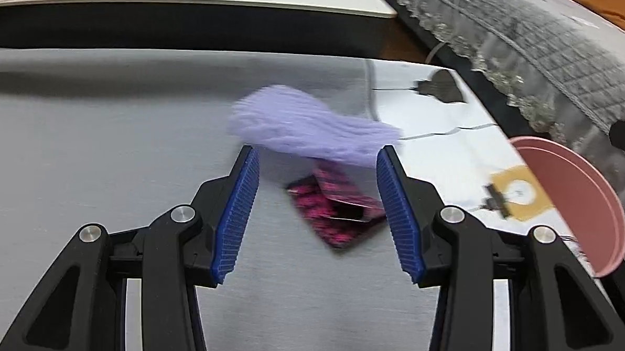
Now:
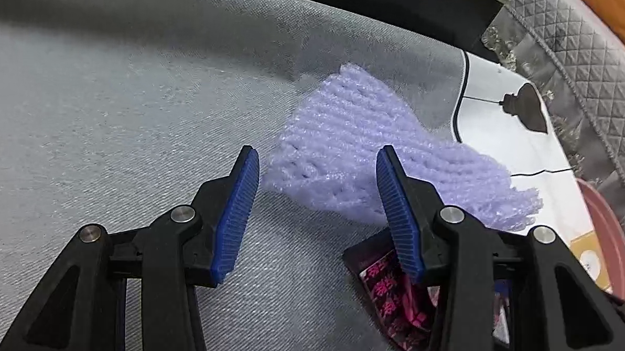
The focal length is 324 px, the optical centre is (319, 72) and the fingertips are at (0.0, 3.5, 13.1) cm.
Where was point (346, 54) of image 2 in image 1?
[279, 79]
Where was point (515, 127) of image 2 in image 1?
[430, 102]
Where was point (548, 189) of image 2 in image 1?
[462, 141]
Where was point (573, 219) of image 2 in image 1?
[494, 159]
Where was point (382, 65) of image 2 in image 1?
[304, 81]
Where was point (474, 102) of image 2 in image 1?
[388, 92]
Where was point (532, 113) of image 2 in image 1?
[447, 90]
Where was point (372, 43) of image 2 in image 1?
[295, 69]
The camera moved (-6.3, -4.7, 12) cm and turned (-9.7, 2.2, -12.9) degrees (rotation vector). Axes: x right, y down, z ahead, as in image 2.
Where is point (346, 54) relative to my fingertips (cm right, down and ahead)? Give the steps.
In image 1: (279, 79)
Lens distortion: small
Without the rotation = (279, 79) rotated by (9.7, -2.2, 12.9) degrees = (271, 13)
Parallax in x = 271 - 346 = -75 px
Pixels from centre = 271 - 319 = -48 px
Depth = (focal length × move right - pixels from centre × move ahead) / parallax = (324 × (-6.3) - (-48) × 12) / (-75) = (-2041.2 - (-576)) / (-75) = -1465.2 / (-75) = 19.5 cm
Right of the camera = (x - centre x) × depth / focal length = (346 - 319) × 19.5 / 324 = 1.6 cm
Down from the camera = (y - centre y) × depth / focal length = (54 - 72) × 19.5 / 324 = -1.1 cm
Offset = (right, down, depth) - fingertips = (1.6, -1.1, 19.5) - (0.0, 3.5, 13.1) = (1.6, -4.6, 6.4) cm
Would the fingertips close on that exact spot? no
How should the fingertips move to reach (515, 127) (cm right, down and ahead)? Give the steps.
In image 1: (430, 102)
Lens distortion: too large to triangulate
Depth ≈ 24.4 cm
Right of the camera ≈ 17.3 cm
Down from the camera ≈ 4.8 cm
Offset = (right, down, depth) - fingertips = (17.3, 4.8, 24.4) - (0.0, 3.5, 13.1) = (17.3, 1.3, 11.3) cm
Would the fingertips close on that exact spot? no
